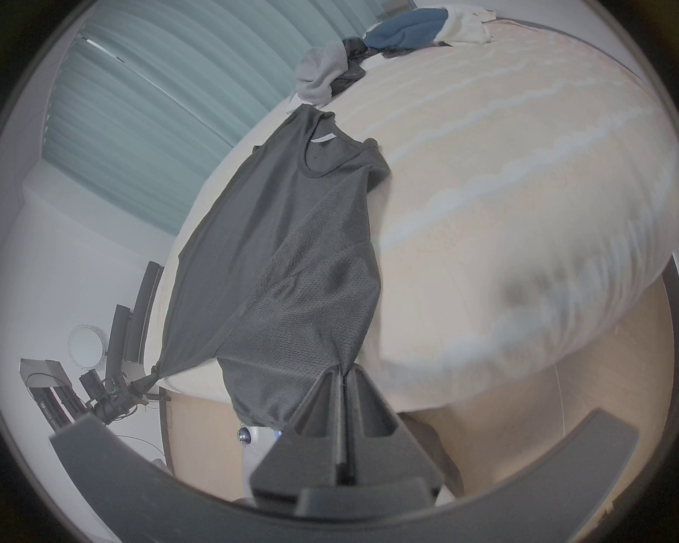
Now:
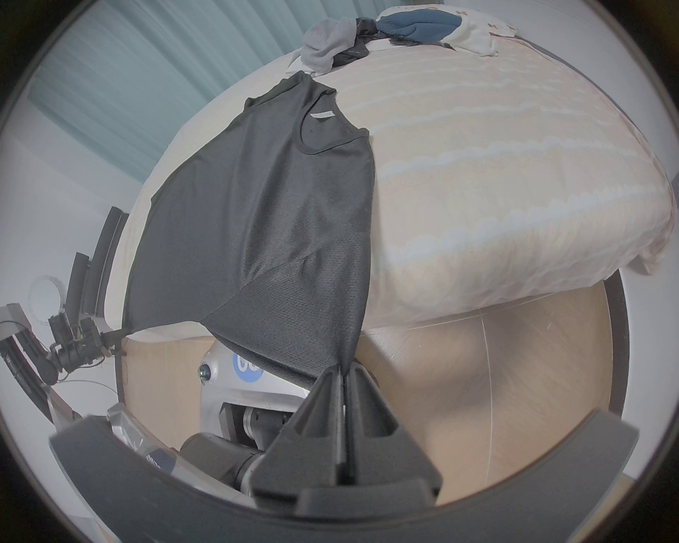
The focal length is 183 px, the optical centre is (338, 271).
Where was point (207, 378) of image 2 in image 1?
[247, 441]
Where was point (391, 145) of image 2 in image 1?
[433, 166]
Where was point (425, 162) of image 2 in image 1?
[490, 183]
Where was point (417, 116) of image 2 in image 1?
[452, 122]
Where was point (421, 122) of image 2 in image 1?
[459, 129]
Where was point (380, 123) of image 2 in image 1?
[407, 140]
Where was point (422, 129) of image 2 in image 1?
[465, 137]
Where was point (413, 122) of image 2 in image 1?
[450, 129]
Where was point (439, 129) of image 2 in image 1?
[487, 133]
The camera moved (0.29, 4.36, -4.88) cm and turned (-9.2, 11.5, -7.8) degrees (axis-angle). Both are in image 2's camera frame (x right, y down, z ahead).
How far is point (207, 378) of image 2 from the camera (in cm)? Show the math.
In image 1: (247, 441)
Lens distortion: too large to triangulate
Depth by eye ~ 34.2 cm
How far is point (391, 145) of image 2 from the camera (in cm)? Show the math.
In image 1: (433, 166)
Lens distortion: too large to triangulate
Depth by eye ~ 16.2 cm
